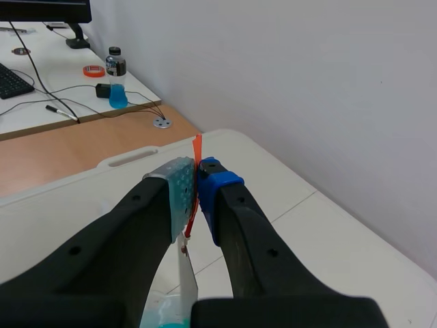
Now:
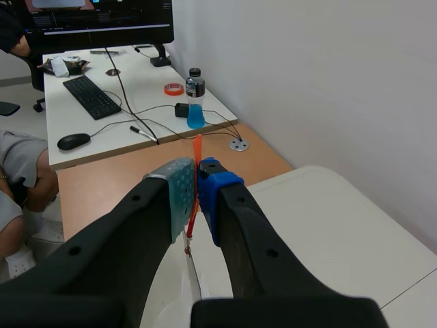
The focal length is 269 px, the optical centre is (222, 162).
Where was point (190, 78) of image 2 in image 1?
[110, 56]
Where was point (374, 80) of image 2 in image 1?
[270, 57]
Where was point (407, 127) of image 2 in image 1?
[295, 95]
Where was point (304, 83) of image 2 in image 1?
[217, 62]
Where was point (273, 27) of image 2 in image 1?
[188, 10]
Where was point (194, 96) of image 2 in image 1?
[115, 74]
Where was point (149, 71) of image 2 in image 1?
[65, 52]
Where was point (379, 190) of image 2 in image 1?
[280, 150]
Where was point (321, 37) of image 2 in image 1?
[228, 20]
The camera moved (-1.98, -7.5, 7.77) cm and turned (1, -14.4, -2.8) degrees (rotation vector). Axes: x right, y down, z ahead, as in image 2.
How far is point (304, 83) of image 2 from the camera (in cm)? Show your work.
In image 1: (217, 62)
Lens distortion: small
Without the rotation = (217, 62) rotated by (-1, 14.4, 2.8) degrees = (291, 66)
Disparity in y = 66 - 83 = -17 px
Pixels from centre = 66 - 162 = -96 px
Depth = (focal length * move down - pixels from centre * move ahead) / disparity = (269 * (-7.5) - (-96) * 7.77) / (-17) = (-2017.5 - (-745.92)) / (-17) = -1271.58 / (-17) = 74.8 cm
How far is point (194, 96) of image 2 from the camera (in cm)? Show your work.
In image 1: (115, 74)
Lens distortion: small
Without the rotation = (115, 74) rotated by (-1, 14.4, 2.8) degrees = (192, 81)
Disparity in y = 81 - 96 = -15 px
Pixels from centre = 81 - 162 = -81 px
Depth = (focal length * move down - pixels from centre * move ahead) / disparity = (269 * (-7.5) - (-81) * 7.77) / (-15) = (-2017.5 - (-629.37)) / (-15) = -1388.13 / (-15) = 92.5 cm
